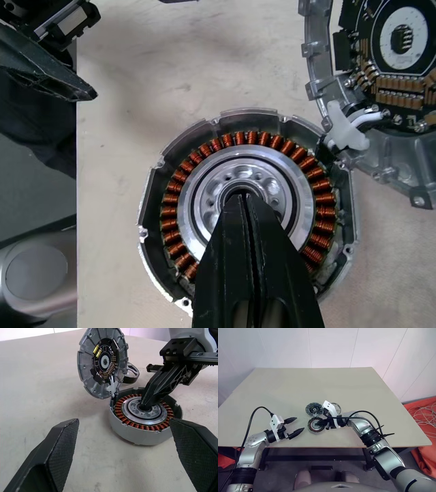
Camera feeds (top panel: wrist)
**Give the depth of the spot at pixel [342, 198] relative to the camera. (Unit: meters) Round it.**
approximately 0.11 m

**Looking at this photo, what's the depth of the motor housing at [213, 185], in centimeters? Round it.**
approximately 11 cm

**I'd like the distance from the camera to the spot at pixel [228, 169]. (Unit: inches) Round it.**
approximately 4 in

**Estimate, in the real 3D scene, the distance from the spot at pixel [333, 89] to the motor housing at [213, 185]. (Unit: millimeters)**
approximately 58 mm

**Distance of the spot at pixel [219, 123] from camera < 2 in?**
no

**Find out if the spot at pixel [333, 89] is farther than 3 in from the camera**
yes

